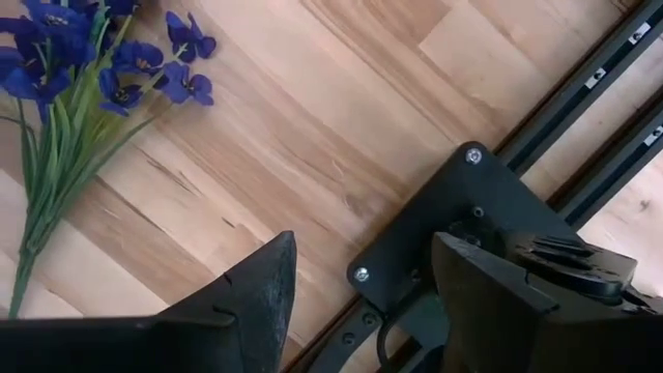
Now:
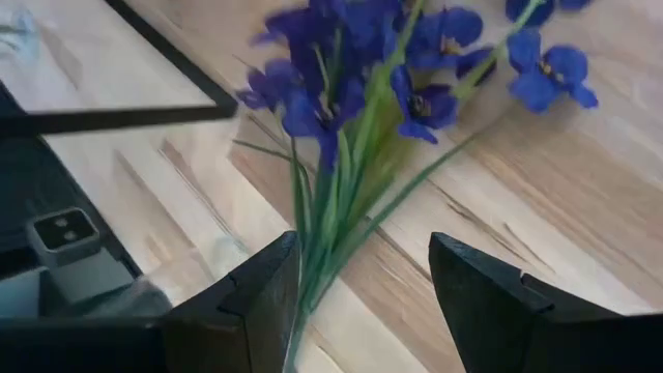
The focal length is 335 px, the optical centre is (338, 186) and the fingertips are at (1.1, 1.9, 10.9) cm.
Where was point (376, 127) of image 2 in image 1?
[91, 105]
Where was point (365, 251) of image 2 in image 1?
[85, 194]
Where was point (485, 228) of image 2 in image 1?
[170, 175]
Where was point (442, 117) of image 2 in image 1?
[133, 102]
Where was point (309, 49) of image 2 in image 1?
[31, 44]
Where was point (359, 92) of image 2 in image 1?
[66, 76]
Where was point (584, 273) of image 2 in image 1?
[219, 195]
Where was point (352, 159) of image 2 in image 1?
[72, 124]
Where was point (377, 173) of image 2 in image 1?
[93, 136]
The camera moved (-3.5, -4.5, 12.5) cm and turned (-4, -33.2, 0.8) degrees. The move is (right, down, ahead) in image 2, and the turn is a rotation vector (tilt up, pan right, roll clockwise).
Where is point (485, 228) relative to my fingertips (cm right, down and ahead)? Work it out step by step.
Same point in image 1: (170, 175)
Lens distortion: small
With the camera's turn undone = (170, 175) rotated by (4, 33.2, -0.8) degrees = (376, 154)
Parallax in x = 376 - 485 = -109 px
Pixels from centre = 376 - 338 = 38 px
Depth = (focal length · move right - pixels from centre · move ahead) / parallax = (335 · (-3.5) - 38 · 12.5) / (-109) = (-1172.5 - 475) / (-109) = -1647.5 / (-109) = 15.1 cm
Right of the camera = (x - centre x) · depth / focal length = (485 - 338) · 15.1 / 335 = 6.6 cm
Down from the camera = (y - centre y) · depth / focal length = (228 - 186) · 15.1 / 335 = 1.9 cm
Offset = (right, down, depth) - fingertips = (6.6, 1.9, 15.1) - (1.1, 1.9, 10.9) = (5.5, 0.0, 4.2) cm
Would closing now pinch that exact spot? no
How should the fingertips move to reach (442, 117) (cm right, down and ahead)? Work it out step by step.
Same point in image 1: (133, 102)
Lens distortion: small
With the camera's turn undone = (133, 102) rotated by (4, 33.2, -0.8) degrees = (346, 92)
Parallax in x = 346 - 442 = -96 px
Pixels from centre = 346 - 338 = 8 px
Depth = (focal length · move right - pixels from centre · move ahead) / parallax = (335 · (-3.5) - 8 · 12.5) / (-96) = (-1172.5 - 100) / (-96) = -1272.5 / (-96) = 13.3 cm
Right of the camera = (x - centre x) · depth / focal length = (442 - 338) · 13.3 / 335 = 4.1 cm
Down from the camera = (y - centre y) · depth / focal length = (117 - 186) · 13.3 / 335 = -2.7 cm
Offset = (right, down, depth) - fingertips = (4.1, -2.7, 13.3) - (1.1, 1.9, 10.9) = (3.0, -4.6, 2.4) cm
Would closing now pinch that exact spot? no
